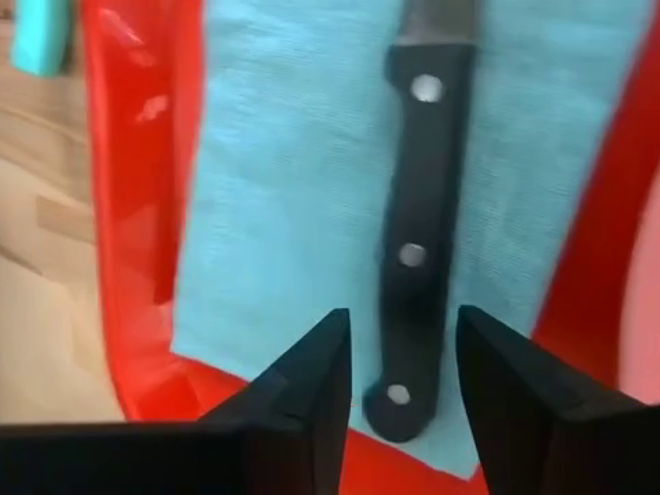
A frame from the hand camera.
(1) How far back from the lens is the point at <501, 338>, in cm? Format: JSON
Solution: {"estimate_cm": 8.2}
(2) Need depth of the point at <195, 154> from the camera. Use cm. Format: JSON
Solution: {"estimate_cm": 15.5}
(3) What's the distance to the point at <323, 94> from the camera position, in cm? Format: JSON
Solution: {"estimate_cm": 12.7}
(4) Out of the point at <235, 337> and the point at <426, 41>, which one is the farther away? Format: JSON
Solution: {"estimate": "point at <235, 337>"}
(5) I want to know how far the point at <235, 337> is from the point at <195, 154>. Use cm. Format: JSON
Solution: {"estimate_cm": 6.8}
